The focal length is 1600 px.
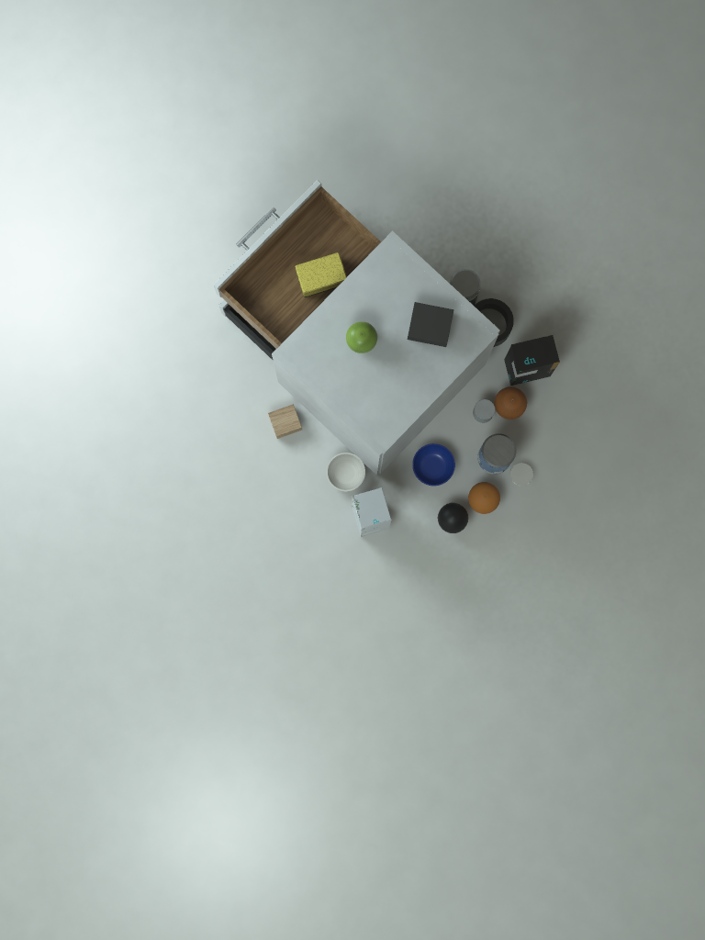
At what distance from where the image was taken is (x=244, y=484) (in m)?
3.501

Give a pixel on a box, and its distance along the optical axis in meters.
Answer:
(531, 360), 3.375 meters

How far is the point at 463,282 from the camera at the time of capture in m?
3.438

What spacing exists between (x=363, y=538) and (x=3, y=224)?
1069 millimetres

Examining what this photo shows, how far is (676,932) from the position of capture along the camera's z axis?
132.95 inches

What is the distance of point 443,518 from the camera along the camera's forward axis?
343.3cm

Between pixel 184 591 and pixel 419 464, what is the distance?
58.0 centimetres

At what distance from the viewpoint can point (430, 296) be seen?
3.244 metres

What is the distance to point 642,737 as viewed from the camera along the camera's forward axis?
3.431 meters

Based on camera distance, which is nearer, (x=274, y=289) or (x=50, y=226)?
(x=274, y=289)

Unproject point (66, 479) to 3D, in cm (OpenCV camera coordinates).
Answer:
(-62.5, 2.1, 350.1)

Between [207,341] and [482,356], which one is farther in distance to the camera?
[207,341]

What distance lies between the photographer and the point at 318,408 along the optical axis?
3.352m

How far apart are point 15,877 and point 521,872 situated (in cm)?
107.3

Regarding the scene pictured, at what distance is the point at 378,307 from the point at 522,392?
0.430m

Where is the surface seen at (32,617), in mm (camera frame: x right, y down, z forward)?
(-692, 319, 3460)

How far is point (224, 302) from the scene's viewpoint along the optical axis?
3458 mm
